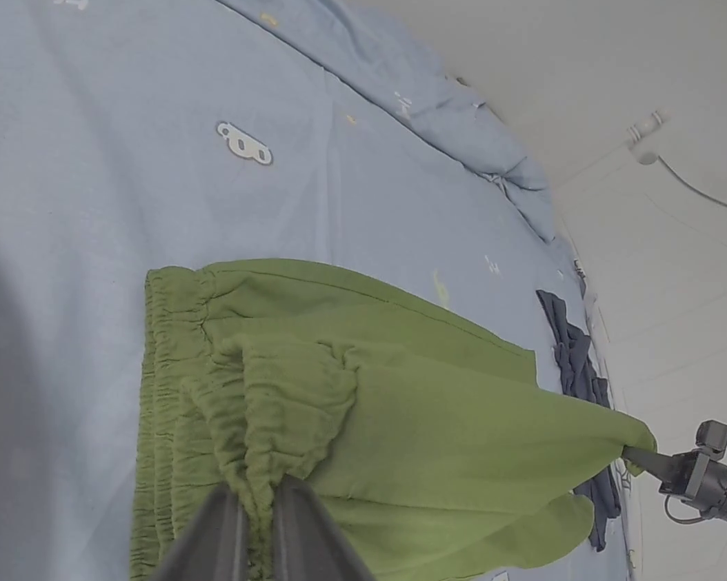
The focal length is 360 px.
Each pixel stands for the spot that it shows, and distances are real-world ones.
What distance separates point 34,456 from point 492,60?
1825 millimetres

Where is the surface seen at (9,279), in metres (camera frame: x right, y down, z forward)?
(-0.153, -0.007, 0.106)

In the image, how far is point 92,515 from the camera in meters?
0.10

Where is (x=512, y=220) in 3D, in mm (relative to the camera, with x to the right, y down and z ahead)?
(333, -151, 791)

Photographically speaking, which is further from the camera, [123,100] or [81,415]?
[123,100]

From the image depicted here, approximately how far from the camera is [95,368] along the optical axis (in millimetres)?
123

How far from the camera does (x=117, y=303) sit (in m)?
0.14

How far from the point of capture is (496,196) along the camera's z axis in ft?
2.54

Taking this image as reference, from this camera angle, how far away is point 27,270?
11.3 cm

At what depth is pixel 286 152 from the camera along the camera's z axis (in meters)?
0.30

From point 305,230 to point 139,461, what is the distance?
19.5cm

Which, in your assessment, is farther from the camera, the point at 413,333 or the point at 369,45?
the point at 369,45

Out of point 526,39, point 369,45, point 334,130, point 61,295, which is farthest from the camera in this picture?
point 526,39

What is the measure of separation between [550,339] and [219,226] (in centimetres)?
62.1

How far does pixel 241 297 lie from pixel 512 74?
69.51 inches

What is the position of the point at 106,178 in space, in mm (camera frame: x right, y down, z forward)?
(-141, -67, 161)

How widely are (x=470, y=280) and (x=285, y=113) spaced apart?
29.3 centimetres

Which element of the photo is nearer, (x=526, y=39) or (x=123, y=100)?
(x=123, y=100)

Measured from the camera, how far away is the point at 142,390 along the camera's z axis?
132 mm

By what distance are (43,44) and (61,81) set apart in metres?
0.05

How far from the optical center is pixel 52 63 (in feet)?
0.52

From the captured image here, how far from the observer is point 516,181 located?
846mm

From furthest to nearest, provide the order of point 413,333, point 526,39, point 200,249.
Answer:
point 526,39, point 413,333, point 200,249
